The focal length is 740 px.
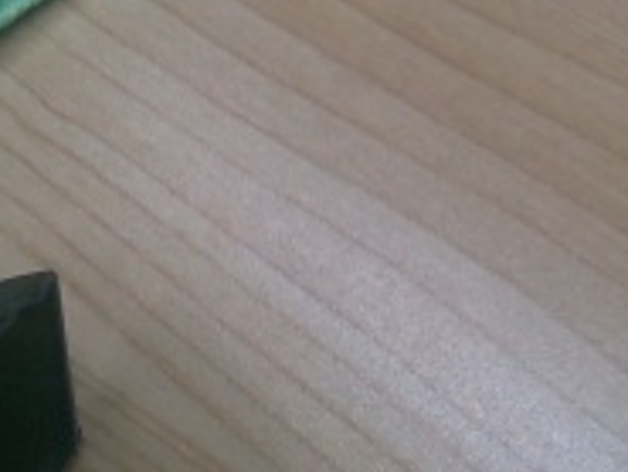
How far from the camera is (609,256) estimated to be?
0.10 metres

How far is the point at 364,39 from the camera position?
125 mm

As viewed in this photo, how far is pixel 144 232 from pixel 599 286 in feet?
0.22

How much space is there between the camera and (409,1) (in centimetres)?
12.8

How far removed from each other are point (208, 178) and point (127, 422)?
3.8cm

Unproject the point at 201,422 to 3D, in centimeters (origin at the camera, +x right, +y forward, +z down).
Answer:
(-1.5, 9.9, 2.5)

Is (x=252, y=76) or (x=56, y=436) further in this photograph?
(x=252, y=76)

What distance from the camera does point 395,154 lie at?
115 mm

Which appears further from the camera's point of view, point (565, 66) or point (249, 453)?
point (565, 66)

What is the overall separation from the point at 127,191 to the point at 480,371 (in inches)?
2.34

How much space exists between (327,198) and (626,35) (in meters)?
0.06

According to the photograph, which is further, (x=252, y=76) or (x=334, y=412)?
(x=252, y=76)

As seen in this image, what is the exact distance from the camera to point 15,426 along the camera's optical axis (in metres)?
0.07

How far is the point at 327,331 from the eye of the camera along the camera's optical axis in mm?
104

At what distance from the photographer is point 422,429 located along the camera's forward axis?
97 millimetres

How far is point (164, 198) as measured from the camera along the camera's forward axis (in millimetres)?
115

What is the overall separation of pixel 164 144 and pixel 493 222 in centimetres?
5.3

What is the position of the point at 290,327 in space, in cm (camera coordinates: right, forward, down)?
(-0.3, 10.4, 1.3)

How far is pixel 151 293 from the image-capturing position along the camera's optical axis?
10.8cm

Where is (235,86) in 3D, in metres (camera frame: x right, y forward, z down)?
(-0.013, 0.123, -0.024)

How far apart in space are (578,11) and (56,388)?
0.10 metres
